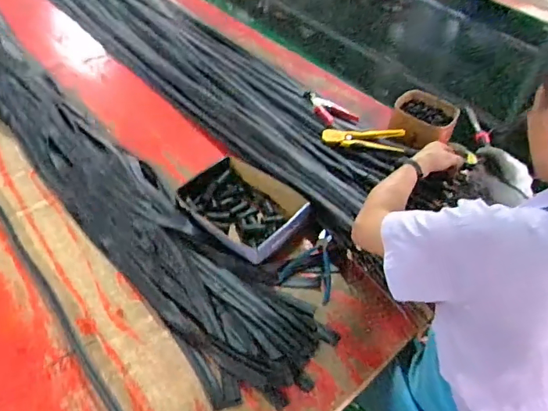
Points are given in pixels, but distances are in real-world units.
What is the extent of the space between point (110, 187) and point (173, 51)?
2.112ft

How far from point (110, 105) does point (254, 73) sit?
457mm

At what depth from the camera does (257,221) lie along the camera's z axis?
3.465ft

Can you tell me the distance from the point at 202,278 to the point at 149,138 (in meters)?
0.596

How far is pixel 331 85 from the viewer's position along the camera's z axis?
60.10 inches

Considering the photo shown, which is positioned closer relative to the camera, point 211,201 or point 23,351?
point 23,351

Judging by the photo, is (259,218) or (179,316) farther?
(259,218)

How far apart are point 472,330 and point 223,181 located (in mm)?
651

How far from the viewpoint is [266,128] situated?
1.280 meters

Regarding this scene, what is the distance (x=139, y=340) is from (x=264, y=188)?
0.463m

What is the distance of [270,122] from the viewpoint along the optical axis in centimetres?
131.1

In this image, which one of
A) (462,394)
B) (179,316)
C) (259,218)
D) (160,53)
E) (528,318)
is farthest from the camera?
(160,53)

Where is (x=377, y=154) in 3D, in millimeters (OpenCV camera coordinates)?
(252, -125, 1146)

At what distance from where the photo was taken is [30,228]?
102.4cm

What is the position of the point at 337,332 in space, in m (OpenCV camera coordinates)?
(0.118, 0.237, 0.878)

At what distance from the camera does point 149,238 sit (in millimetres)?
995

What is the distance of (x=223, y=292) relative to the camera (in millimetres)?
903

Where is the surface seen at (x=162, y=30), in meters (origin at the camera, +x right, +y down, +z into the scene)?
(-0.383, -0.600, 1.589)

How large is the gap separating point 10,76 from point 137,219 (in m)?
0.711

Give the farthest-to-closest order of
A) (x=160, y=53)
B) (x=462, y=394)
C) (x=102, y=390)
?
1. (x=160, y=53)
2. (x=102, y=390)
3. (x=462, y=394)

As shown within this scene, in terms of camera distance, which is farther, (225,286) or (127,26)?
(127,26)

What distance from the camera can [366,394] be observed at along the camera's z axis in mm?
1123

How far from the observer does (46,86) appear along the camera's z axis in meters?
1.324
